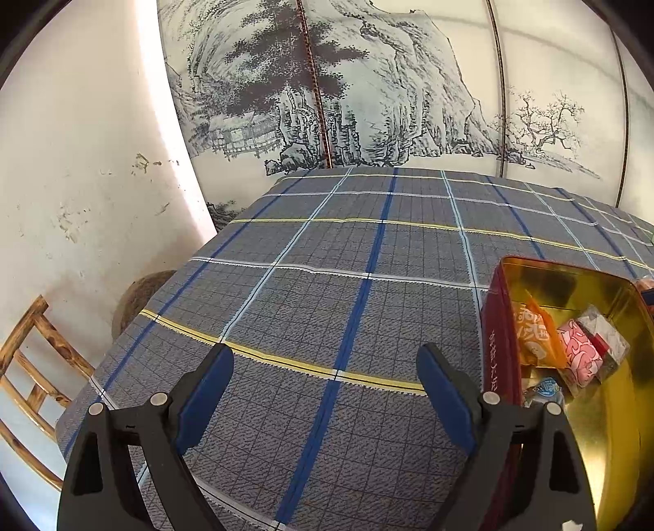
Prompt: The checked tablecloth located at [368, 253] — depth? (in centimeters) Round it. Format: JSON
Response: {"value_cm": 27}

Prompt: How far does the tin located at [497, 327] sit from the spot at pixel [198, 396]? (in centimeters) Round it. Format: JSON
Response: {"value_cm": 17}

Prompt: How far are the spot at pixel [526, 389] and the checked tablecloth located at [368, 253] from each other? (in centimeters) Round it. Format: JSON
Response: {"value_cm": 20}

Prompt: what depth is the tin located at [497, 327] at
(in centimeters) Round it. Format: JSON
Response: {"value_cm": 13}

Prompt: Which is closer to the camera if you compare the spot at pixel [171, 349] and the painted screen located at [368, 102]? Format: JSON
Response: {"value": "spot at pixel [171, 349]"}

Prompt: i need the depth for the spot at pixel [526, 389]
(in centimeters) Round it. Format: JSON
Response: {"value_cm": 10}

